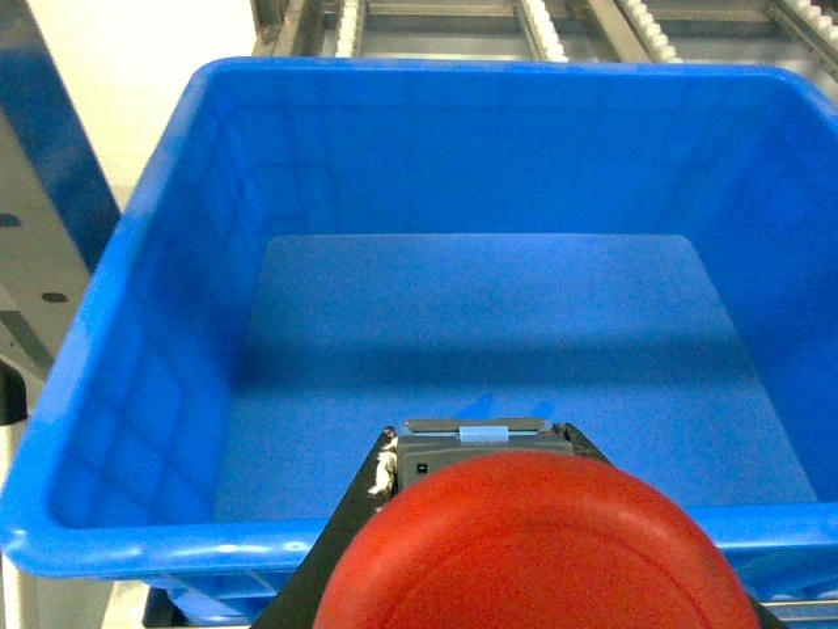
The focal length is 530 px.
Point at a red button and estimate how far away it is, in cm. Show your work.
Location: (536, 544)
Edges: (352, 539), (711, 539)
Size in pixels = 711 - 352 = 359 px
Physical size ≈ 4.6 cm
Depth = focal length × physical size / size in pixels = 530 × 4.6 / 359 = 6.8 cm
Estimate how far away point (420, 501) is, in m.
0.07
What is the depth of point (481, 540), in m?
0.06
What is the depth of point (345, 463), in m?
0.35
